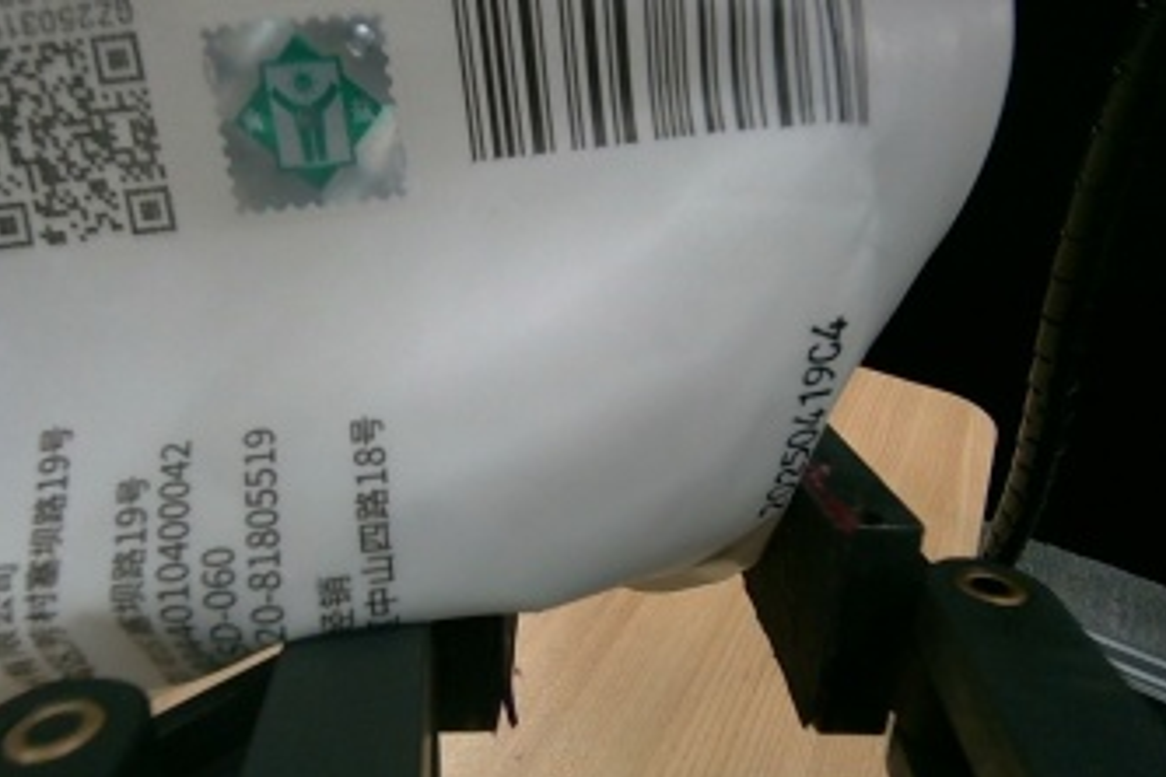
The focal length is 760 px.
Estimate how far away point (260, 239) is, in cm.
6.2
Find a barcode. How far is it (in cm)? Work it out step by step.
Pixel: (597, 75)
Edges: (463, 80), (866, 80)
Span in pixels = 866 - 463 = 403 px
Real span ≈ 3.2 cm
Depth = focal length × real span / span in pixels = 760 × 3.2 / 403 = 6.0 cm
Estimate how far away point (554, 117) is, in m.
0.061
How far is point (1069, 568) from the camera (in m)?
1.115
